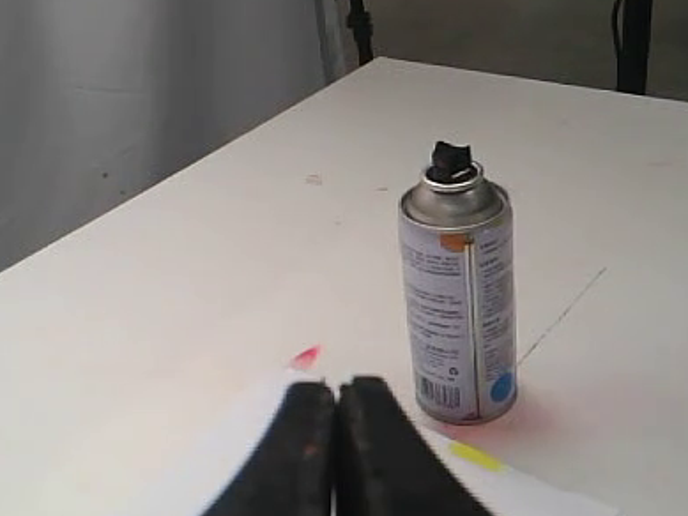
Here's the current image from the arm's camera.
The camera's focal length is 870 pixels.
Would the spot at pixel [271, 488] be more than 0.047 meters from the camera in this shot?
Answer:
Yes.
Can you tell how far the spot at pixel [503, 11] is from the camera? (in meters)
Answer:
About 3.219 meters.
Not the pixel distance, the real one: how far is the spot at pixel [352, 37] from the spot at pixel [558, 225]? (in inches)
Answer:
About 34.3 inches.
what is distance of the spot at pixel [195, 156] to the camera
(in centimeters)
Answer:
About 133.2 centimeters.
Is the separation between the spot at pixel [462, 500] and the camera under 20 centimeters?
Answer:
Yes.
